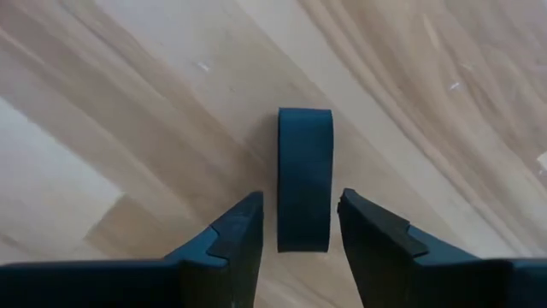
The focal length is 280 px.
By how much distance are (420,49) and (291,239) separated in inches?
3.33

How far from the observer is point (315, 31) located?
100 mm

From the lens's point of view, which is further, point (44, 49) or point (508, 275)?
point (44, 49)

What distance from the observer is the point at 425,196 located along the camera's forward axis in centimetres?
12.0

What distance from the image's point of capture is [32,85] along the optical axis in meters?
0.105

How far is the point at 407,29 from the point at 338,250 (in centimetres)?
9.6

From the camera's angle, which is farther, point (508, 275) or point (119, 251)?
point (119, 251)

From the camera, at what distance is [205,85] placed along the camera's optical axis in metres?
0.106

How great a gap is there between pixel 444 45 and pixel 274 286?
4.93 inches

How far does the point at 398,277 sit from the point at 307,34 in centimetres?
8.3

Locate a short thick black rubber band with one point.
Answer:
[304,178]

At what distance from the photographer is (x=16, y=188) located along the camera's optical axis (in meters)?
0.118

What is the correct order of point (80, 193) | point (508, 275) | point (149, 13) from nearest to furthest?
point (508, 275) → point (149, 13) → point (80, 193)

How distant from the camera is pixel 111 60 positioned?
0.337 feet

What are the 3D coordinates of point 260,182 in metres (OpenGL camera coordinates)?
(-0.008, -0.012, -0.117)

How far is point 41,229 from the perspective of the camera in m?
0.124

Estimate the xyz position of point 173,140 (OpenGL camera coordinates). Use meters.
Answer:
(-0.043, 0.005, -0.112)

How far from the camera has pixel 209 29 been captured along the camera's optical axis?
100 mm
